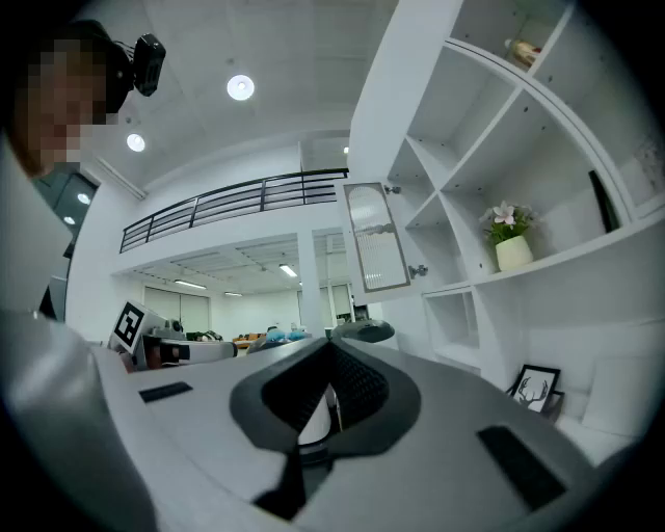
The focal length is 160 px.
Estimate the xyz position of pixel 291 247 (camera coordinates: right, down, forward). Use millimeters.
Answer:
(-846, -290, 3128)

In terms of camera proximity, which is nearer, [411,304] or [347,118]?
[411,304]

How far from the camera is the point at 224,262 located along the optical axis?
318.2cm

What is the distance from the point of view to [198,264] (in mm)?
3086

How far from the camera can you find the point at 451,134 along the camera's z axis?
48.3 cm

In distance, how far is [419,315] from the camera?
1.067 m

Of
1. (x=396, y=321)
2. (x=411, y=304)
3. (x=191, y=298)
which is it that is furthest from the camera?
(x=191, y=298)

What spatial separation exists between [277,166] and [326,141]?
1.268 m

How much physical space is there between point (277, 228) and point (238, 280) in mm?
3194

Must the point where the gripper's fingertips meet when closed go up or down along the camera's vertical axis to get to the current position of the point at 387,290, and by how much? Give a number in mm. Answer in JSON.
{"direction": "down", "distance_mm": 65}

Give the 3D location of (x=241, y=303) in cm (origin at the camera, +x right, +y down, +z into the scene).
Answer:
(-358.7, 164.4, 556.2)

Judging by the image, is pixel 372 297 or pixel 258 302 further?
pixel 258 302

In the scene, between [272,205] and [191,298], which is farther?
[191,298]

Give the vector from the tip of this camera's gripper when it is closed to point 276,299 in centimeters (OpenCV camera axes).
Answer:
(-212.1, 137.7, 558.0)

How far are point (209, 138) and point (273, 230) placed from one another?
2.931 metres

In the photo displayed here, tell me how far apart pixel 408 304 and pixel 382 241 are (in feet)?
2.634

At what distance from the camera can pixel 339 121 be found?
8.676 feet

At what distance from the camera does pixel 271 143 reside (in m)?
2.927

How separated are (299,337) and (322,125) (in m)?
3.812

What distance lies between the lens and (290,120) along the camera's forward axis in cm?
249.2

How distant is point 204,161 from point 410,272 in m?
4.857

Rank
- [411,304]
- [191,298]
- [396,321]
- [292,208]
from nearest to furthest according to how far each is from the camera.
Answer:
[411,304] → [396,321] → [292,208] → [191,298]

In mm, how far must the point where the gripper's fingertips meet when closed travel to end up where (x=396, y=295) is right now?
591

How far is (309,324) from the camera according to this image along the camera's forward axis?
1873mm

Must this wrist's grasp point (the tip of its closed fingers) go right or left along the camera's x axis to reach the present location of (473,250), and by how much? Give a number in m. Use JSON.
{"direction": "right", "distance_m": 0.434}

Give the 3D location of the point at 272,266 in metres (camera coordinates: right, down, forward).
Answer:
(-1.521, 0.112, 3.820)

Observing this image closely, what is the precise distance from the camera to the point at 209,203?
8.542ft
